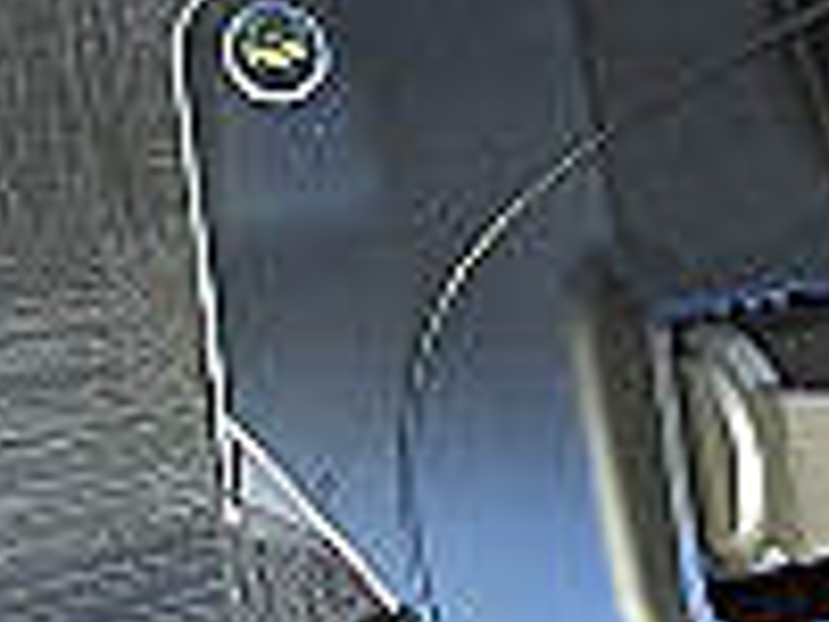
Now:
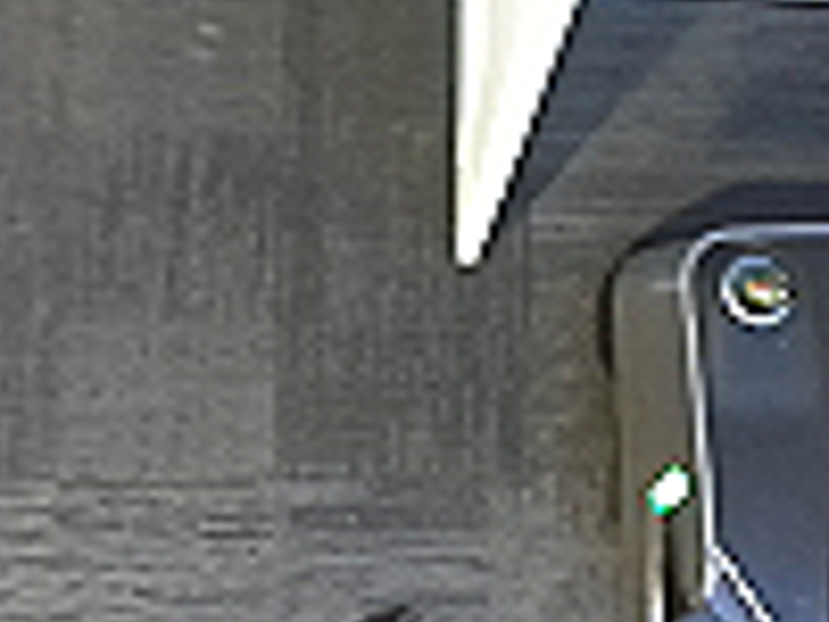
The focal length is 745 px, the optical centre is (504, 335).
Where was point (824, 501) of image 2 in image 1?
[387, 331]
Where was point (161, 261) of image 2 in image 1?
out of view
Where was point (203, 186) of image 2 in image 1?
out of view
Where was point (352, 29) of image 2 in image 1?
out of view
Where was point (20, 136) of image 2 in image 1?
out of view
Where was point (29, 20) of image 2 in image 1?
out of view
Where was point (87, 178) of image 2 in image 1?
out of view
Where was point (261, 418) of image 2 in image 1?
out of view
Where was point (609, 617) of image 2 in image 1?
hidden
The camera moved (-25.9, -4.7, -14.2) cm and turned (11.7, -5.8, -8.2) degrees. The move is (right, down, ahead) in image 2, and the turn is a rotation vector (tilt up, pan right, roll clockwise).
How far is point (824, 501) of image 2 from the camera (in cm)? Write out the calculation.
Match in image 1: (387, 331)
Lens distortion: small
Corrected for the turn = (387, 331) rotated by (-11.7, 5.8, 8.2) degrees = (453, 472)
Shift in x = 453 - 824 = -371 px
Pixels from centre = 453 - 504 = -51 px
Depth = (focal length * move right - pixels from centre * move ahead) / shift = (745 * (-25.9) - (-51) * (-14.2)) / (-371) = (-19295.5 - 724.2) / (-371) = -20019.7 / (-371) = 54.0 cm
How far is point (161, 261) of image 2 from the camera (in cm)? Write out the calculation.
Match in image 1: out of view, so can't triangulate
Depth by eye ~ 77.5 cm
